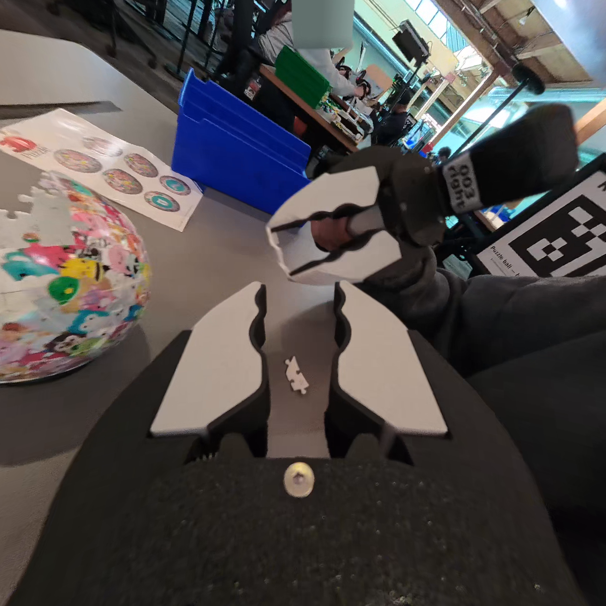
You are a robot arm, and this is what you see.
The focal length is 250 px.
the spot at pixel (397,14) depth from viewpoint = 475cm
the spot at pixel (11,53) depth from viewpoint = 38cm
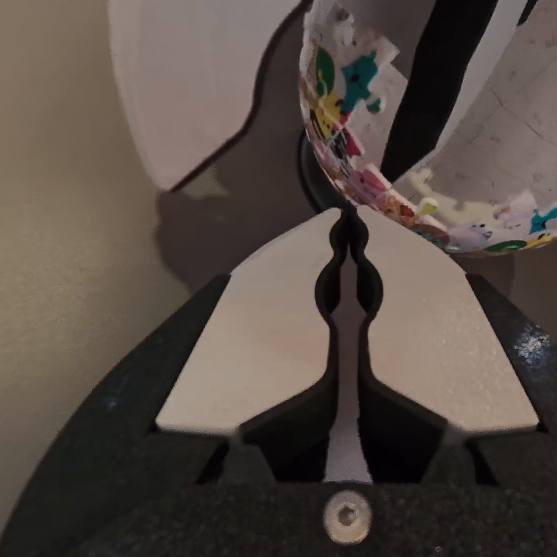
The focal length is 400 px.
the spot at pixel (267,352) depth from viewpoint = 8cm
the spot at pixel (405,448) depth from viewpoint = 7cm
